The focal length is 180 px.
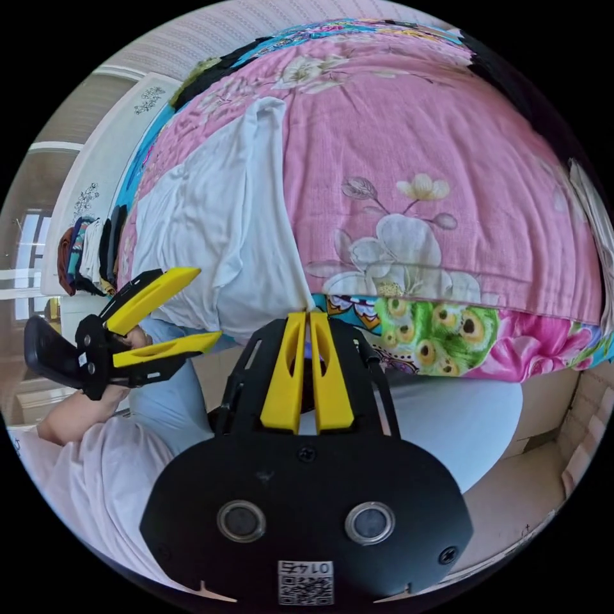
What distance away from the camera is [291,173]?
0.172m

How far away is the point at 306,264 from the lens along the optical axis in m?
0.176

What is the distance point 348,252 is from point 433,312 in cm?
10.0

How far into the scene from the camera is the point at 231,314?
0.255 m

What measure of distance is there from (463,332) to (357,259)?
0.419 ft

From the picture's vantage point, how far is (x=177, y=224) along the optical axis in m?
0.257

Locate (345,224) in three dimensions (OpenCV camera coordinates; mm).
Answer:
(36, -82, 155)

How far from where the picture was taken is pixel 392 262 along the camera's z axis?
0.485 feet

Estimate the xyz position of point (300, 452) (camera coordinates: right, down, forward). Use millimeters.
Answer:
(-2, 42, 45)

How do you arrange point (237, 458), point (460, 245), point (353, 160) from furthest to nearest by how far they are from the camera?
1. point (353, 160)
2. point (460, 245)
3. point (237, 458)

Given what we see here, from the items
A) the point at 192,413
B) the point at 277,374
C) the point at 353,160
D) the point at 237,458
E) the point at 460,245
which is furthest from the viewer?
the point at 192,413

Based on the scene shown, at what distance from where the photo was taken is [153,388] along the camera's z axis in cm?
32.5

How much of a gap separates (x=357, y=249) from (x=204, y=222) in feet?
0.737

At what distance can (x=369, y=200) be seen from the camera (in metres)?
0.143

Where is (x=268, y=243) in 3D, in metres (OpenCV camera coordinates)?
(-0.044, -0.077, 0.189)

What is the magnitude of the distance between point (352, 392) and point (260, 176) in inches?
9.70

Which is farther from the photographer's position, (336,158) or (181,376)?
(181,376)

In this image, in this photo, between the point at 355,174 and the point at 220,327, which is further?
the point at 220,327

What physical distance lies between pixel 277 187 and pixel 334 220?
81mm

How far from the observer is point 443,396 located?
149 millimetres

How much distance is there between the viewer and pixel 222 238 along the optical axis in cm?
21.3

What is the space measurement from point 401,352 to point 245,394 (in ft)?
0.540

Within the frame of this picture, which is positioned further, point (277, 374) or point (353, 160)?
point (353, 160)
